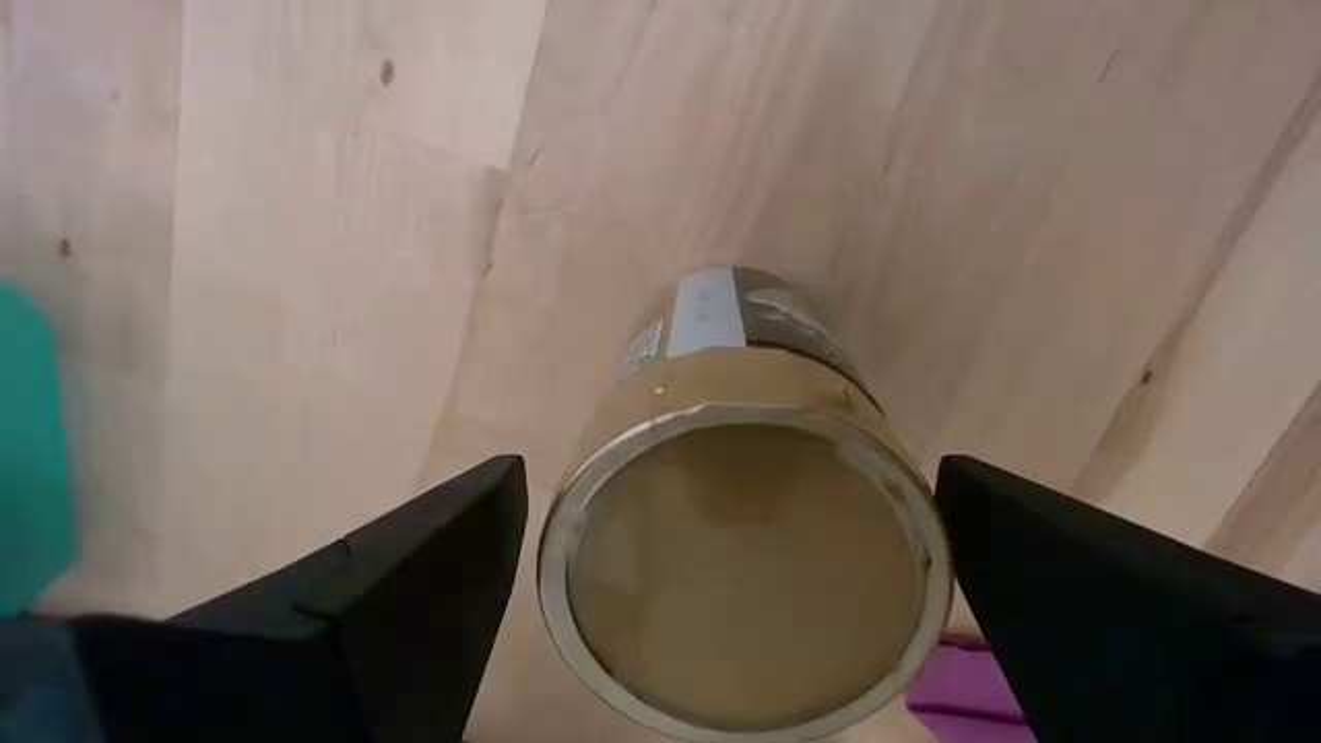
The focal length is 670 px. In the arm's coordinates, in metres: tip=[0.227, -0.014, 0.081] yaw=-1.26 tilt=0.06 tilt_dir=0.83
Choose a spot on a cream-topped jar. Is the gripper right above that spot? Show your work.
Cream-topped jar: at (746, 541)
Where the gripper would land: (727, 494)
Error right in the image: about 0.002 m
Error up in the image: about 0.003 m
Image right, in the arm's axes = (cos(yaw), sin(yaw)) = (cos(-1.26), sin(-1.26)) = (0.306, -0.952)
Image up, in the arm's axes = (-sin(yaw), cos(yaw)) = (0.952, 0.306)
Move = error right * image right + error up * image up = 0.002 * (0.306, -0.952) + 0.003 * (0.952, 0.306) = (0.003, -0.001) m
Goal = tip + move = (0.227, -0.014) + (0.003, -0.001) = (0.230, -0.015) m
Length of the move = sqrt(0.003^2 + (-0.001)^2) = 0.003 m
Lined up (within 0.02 m)? 0.003 < 0.02, so yes
